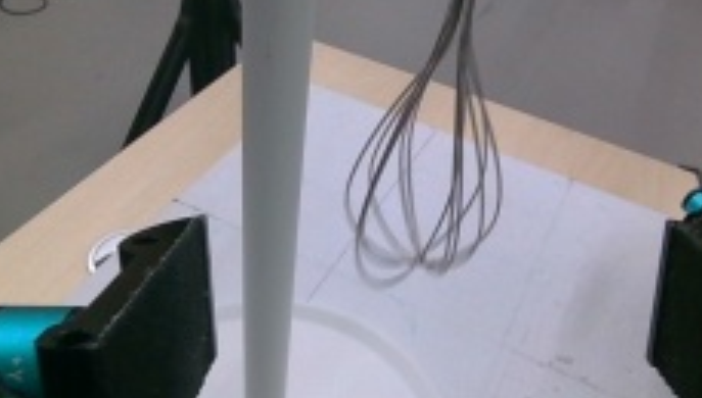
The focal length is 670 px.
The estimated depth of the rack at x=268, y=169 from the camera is 0.204 m.
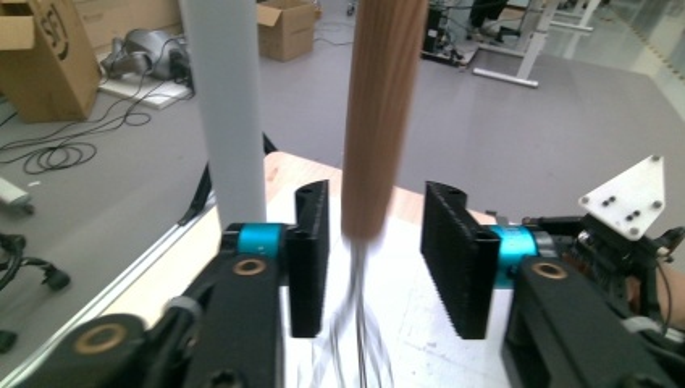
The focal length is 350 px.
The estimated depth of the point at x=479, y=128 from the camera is 2.152 m.
